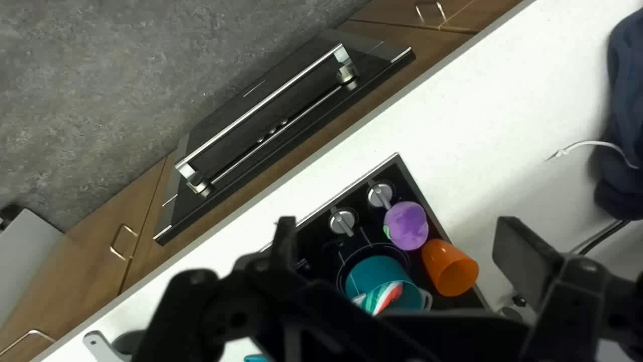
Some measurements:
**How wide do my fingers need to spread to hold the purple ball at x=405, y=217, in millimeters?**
about 62 millimeters

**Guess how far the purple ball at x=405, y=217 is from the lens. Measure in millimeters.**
about 552 millimeters

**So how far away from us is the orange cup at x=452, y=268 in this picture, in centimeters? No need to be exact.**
about 62 centimeters

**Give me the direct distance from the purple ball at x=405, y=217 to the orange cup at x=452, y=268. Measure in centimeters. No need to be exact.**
about 15 centimeters

